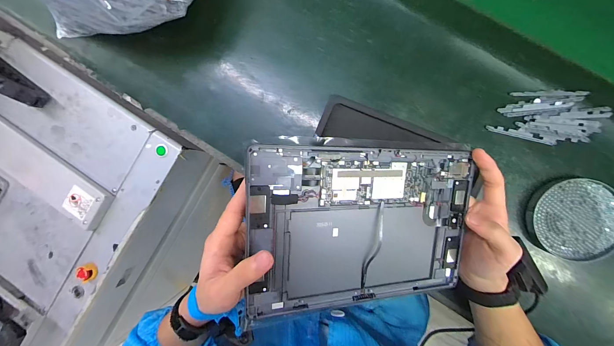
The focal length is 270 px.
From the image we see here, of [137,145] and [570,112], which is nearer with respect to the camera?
[570,112]

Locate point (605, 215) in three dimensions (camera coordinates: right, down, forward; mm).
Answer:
(422, 61, 375)

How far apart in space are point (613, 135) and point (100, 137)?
0.882 m

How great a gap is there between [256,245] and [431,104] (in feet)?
1.093

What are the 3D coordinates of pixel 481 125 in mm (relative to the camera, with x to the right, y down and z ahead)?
(260, -71, 394)

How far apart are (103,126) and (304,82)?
396 mm

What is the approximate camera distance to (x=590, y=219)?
0.381 meters

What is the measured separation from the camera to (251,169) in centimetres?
23.4

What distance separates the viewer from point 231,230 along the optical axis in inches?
9.71

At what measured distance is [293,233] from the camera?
259 mm

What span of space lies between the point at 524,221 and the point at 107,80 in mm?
713

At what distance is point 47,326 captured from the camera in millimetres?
515

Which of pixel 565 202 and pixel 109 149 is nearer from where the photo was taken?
pixel 565 202

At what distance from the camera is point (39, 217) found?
0.511 m

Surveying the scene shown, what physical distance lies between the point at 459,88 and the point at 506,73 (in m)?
0.062

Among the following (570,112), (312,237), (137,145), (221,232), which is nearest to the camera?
(221,232)

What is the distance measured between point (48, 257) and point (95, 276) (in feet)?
0.360

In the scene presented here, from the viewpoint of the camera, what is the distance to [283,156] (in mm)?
241

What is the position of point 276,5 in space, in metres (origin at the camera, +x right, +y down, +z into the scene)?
(-0.051, -0.279, 0.442)

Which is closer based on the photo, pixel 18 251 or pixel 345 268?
pixel 345 268

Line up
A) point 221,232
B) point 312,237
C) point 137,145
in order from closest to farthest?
point 221,232, point 312,237, point 137,145

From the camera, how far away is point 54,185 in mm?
492

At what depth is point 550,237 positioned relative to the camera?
1.268 ft
